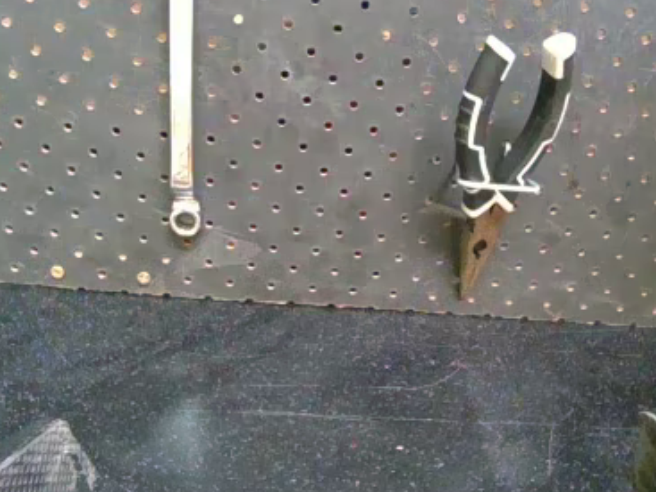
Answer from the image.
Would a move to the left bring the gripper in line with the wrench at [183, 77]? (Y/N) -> Y.
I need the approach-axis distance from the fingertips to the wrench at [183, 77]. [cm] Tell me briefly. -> Looking down the gripper's axis, the fingertips are behind the wrench at [183, 77] by 23.5 cm.
